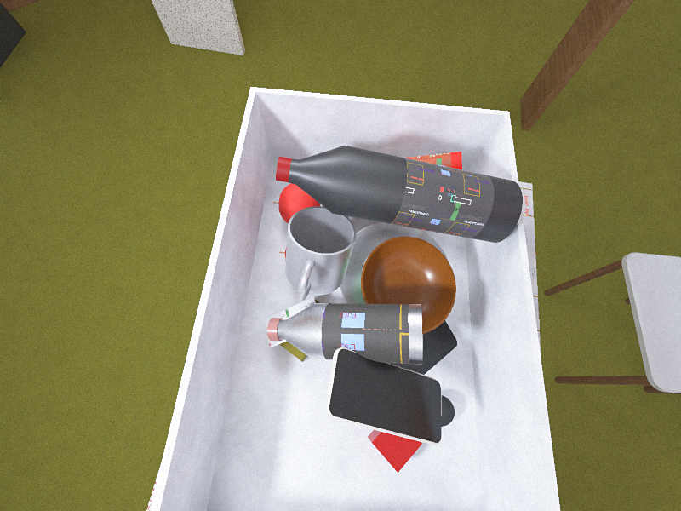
A string stretched from the bottle at [355, 331] to the bowl at [410, 278] would measure 0.161 m.
The distance from the cube at [394, 448] to the mug at [318, 238] is 0.310 m.
The surface at [520, 60] is at a depth of 2.064 m.
The surface at [172, 225] and the surface at [341, 160] sit about 1.436 m from each other.
